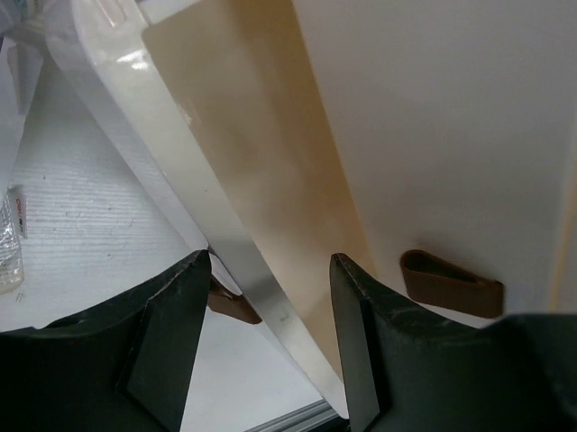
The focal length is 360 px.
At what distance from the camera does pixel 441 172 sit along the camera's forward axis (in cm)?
11.8

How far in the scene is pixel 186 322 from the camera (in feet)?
0.376

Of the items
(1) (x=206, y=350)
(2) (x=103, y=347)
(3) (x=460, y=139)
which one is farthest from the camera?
(1) (x=206, y=350)

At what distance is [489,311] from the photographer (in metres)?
0.128

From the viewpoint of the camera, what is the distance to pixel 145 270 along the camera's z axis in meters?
0.272

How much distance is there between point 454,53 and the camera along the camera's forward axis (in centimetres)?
9.6

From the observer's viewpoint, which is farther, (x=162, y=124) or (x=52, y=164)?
(x=52, y=164)

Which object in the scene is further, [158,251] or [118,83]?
[158,251]

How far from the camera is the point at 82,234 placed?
0.235 m

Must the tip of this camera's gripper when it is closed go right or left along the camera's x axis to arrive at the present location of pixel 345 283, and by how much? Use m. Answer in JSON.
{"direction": "right", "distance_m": 0.026}

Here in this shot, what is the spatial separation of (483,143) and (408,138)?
24mm

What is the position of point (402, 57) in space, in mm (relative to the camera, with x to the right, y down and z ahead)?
(37, -49, 106)

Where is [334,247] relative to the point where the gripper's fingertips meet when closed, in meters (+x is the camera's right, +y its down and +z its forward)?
(0.038, 0.000, 0.071)

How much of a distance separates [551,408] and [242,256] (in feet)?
0.320

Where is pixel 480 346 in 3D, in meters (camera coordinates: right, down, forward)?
(0.023, 0.015, 0.041)

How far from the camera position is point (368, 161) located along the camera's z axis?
13.7 centimetres

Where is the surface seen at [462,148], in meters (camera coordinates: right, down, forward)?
(0.057, -0.022, 0.110)

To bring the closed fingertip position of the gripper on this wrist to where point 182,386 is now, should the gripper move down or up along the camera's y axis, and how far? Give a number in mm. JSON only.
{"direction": "down", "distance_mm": 36}

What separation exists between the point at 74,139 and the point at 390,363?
8.76 inches

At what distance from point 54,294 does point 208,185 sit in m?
0.196

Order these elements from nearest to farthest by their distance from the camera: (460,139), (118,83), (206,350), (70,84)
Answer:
(118,83), (460,139), (70,84), (206,350)

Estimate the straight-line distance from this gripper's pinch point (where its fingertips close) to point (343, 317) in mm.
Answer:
44

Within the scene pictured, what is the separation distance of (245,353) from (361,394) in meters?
0.305

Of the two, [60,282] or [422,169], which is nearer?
[422,169]

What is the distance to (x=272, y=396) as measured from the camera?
0.428 m

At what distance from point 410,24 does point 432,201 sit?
58mm

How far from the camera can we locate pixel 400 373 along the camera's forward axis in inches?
2.38
